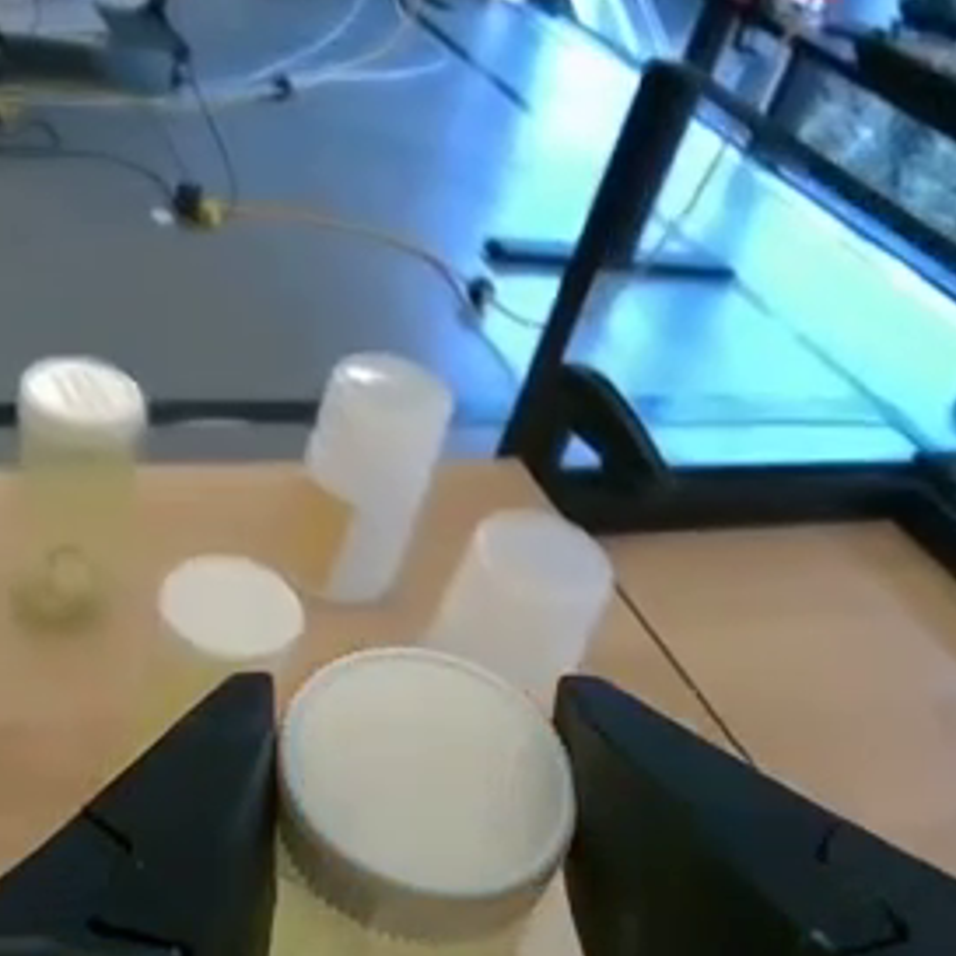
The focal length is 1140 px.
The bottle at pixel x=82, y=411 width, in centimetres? 2.5cm
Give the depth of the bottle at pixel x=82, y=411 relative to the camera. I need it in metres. 0.244m
